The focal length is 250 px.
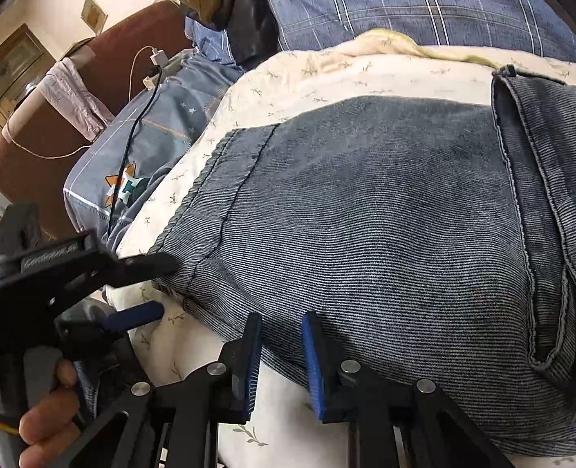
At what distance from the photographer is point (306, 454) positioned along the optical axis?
0.090 m

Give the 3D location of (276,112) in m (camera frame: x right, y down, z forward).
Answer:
(-0.014, -0.166, 0.314)

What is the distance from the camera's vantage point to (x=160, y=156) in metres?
0.413

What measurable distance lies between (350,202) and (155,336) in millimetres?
187

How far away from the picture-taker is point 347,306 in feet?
0.351

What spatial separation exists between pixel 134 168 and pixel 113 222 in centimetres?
10.6

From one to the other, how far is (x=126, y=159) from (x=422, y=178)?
47.0cm

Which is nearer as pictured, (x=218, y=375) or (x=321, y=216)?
(x=218, y=375)

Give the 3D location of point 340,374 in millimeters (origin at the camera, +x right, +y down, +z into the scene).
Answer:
(18, 45, 71)

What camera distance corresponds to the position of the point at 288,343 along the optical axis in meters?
0.116

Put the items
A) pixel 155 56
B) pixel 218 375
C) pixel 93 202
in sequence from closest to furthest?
1. pixel 218 375
2. pixel 93 202
3. pixel 155 56

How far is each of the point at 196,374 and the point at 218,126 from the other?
41.9 cm

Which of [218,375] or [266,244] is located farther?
[266,244]

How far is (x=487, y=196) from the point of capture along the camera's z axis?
0.094 meters

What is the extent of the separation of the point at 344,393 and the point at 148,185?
430 millimetres

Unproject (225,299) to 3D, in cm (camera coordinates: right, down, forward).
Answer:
(-3.8, 3.9, 14.4)

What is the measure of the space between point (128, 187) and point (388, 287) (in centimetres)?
42.8

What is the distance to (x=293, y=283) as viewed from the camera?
0.125m

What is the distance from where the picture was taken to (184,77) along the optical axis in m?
0.500

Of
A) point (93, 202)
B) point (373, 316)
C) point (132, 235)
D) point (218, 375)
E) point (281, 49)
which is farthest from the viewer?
point (281, 49)

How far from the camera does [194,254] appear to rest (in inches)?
7.00

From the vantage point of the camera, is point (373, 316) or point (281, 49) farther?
point (281, 49)

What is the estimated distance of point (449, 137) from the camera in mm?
116
